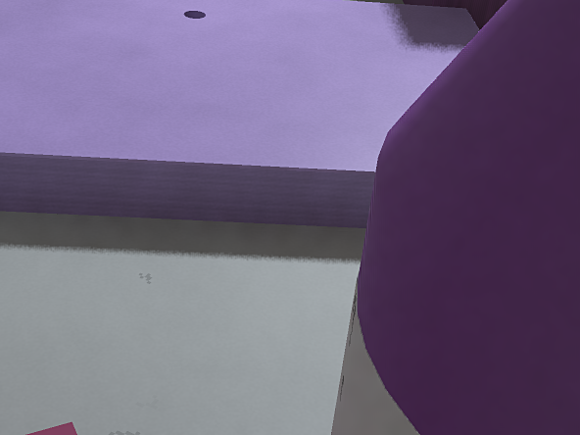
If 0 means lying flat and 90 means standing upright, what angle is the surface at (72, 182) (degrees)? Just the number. 90
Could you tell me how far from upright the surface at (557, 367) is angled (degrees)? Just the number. 28
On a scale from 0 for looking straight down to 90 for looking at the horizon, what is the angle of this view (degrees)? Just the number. 57
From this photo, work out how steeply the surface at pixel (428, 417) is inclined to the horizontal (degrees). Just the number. 90
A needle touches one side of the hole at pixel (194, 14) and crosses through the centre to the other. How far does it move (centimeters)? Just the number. 0.7
